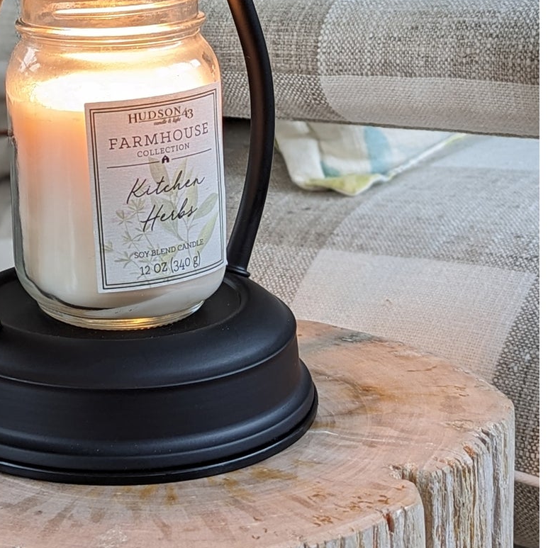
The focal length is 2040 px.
### What width must the gripper clear to close on the white wax candle at (70, 175)? Answer in cm.
about 8.7 centimetres

### Find the depth of the white wax candle at (70, 175). Answer in cm.
about 77.9 centimetres

